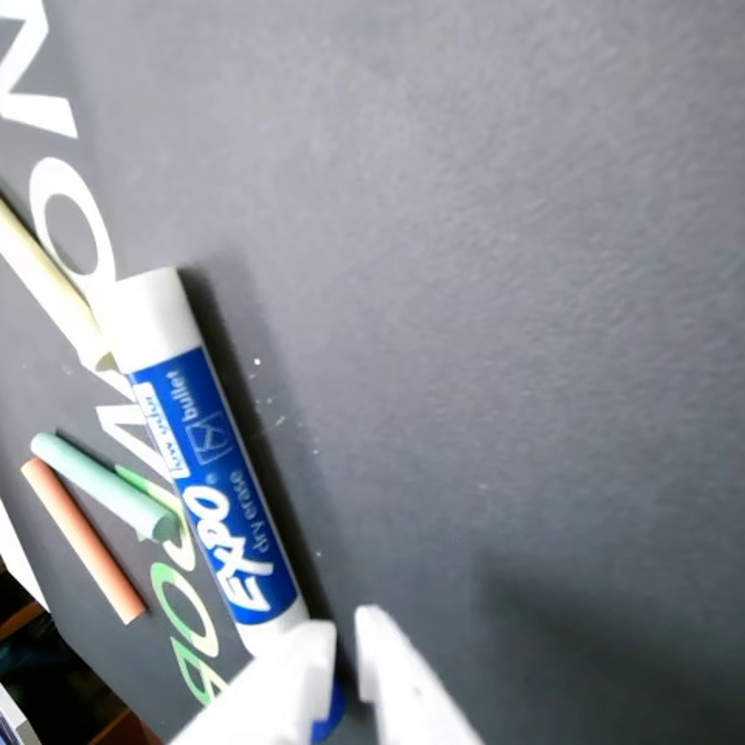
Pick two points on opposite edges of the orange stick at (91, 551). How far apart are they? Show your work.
Actual size ~ 8.0 cm
Edges: (29, 459), (137, 617)
Apparent size = sqrt((137 - 29)**2 + (617 - 459)**2) = 191 px
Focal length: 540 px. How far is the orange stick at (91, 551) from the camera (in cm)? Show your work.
Depth = focal length * actual size / apparent size = 540 * 8.0 / 191 = 22.6 cm
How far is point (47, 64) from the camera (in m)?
0.119
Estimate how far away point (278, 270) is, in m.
0.098
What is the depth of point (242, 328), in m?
0.111
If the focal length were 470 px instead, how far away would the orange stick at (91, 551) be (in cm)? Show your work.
Depth = focal length * actual size / apparent size = 470 * 8.0 / 191 = 19.7 cm
